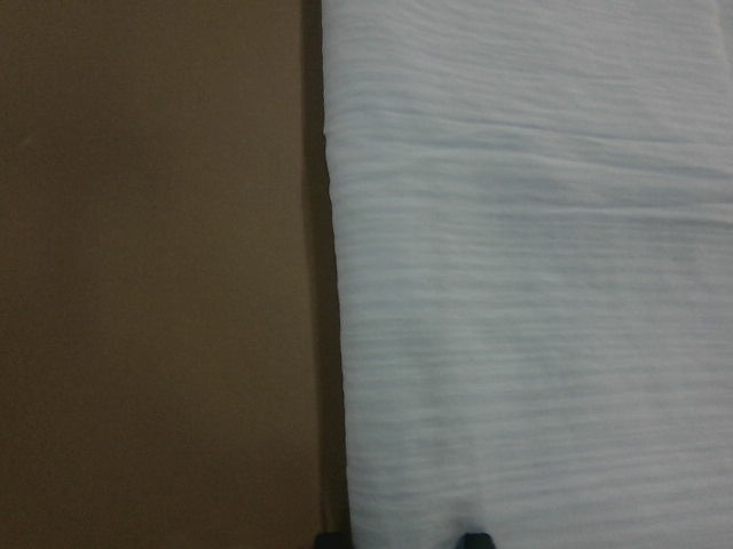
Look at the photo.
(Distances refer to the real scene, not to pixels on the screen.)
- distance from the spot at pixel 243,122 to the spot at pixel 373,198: 5 cm
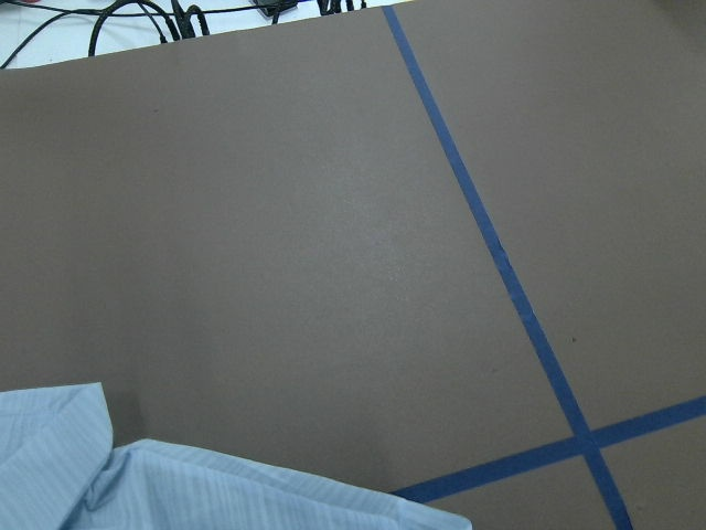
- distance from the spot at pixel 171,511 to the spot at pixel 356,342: 14 cm
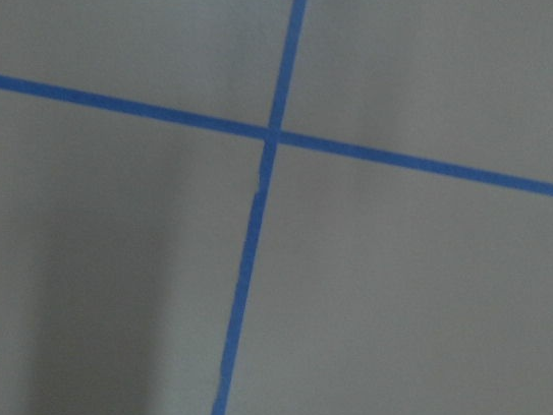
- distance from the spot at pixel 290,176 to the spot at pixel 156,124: 11 cm
